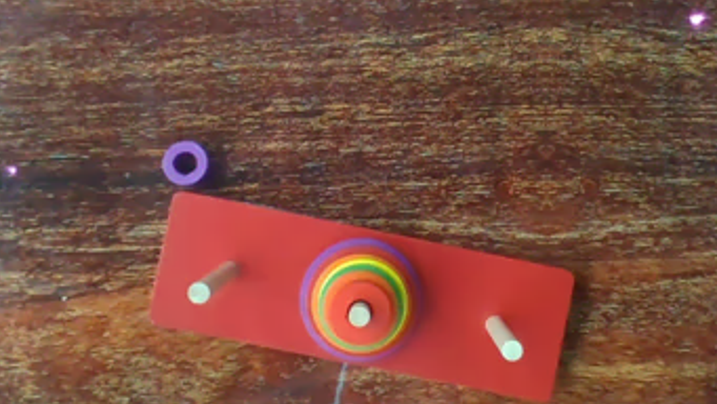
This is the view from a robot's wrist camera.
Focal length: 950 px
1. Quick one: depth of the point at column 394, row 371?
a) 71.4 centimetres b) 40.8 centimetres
b) 40.8 centimetres
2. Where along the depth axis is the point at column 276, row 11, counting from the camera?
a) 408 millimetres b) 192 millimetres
a) 408 millimetres
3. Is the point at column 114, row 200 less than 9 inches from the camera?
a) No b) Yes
a) No
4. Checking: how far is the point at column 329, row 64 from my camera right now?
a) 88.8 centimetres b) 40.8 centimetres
b) 40.8 centimetres
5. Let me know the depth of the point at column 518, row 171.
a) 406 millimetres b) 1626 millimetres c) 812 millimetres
a) 406 millimetres
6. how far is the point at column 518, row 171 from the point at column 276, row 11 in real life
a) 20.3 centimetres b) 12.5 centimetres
b) 12.5 centimetres
